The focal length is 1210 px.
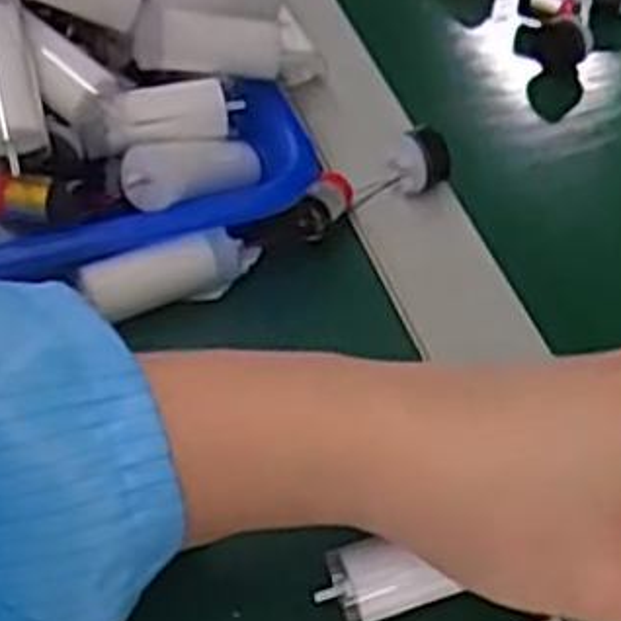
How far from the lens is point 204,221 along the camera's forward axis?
0.396 m

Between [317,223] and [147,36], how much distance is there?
0.083 m

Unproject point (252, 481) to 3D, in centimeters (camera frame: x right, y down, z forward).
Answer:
(-1.3, 3.8, 27.1)

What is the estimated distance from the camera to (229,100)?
0.426 metres

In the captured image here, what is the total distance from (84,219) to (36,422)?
0.450 ft

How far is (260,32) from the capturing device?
16.79 inches

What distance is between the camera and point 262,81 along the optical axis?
43.0 centimetres

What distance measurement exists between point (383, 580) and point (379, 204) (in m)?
0.178

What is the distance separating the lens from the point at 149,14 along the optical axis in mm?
415

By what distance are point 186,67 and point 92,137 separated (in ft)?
0.142

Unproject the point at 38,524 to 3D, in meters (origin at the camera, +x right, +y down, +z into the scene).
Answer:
(-0.059, 0.047, 0.273)

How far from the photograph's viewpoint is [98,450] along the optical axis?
0.271 m

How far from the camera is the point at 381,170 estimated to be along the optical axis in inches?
17.34

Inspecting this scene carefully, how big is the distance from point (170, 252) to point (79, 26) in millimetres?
78

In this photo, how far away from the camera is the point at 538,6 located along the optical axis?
52.4 centimetres

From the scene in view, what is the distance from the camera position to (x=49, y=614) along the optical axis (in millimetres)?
280

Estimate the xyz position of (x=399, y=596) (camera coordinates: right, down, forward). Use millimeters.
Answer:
(22, 73, 302)
